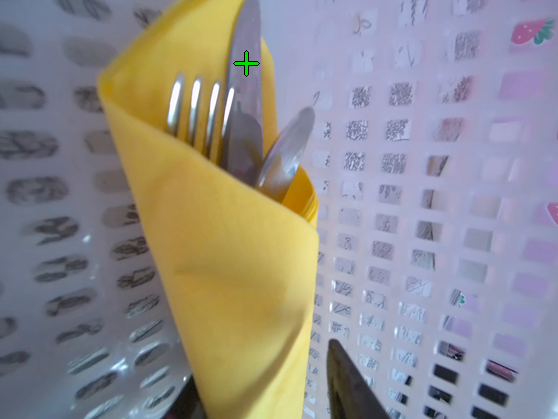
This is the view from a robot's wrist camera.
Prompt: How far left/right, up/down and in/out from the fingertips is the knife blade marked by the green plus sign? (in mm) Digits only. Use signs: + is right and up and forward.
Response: -9, 94, 27

